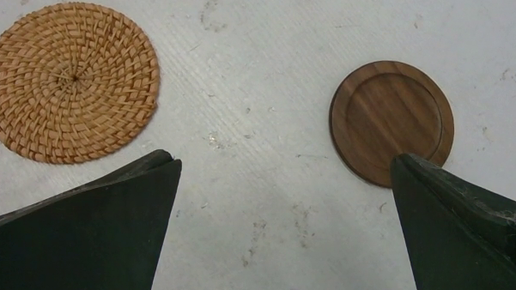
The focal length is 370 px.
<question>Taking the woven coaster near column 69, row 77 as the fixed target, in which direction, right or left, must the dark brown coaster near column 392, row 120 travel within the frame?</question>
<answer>Left.</answer>
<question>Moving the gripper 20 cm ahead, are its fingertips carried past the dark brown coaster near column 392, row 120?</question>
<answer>Yes.</answer>
